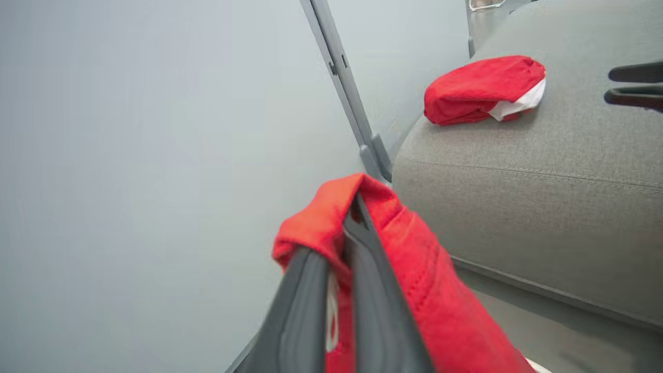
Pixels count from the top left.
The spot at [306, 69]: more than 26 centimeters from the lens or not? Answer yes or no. yes
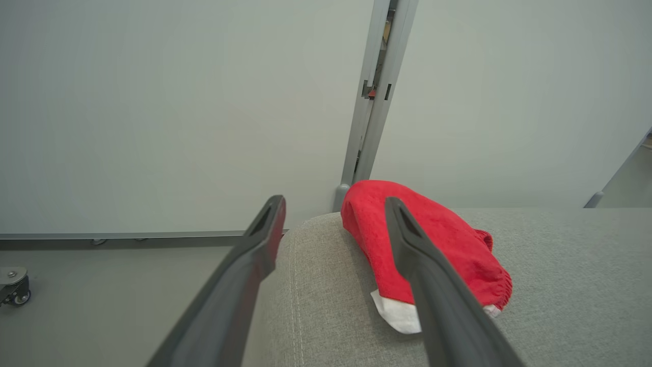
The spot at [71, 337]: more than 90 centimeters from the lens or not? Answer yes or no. no
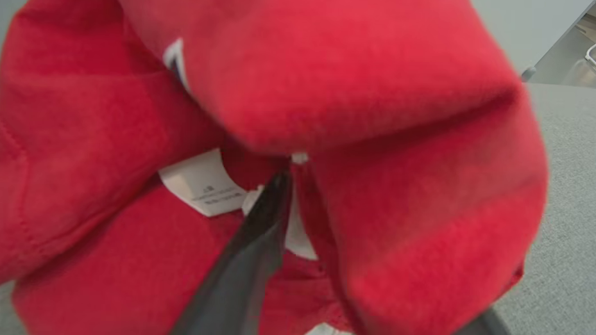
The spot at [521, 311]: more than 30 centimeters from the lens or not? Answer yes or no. no
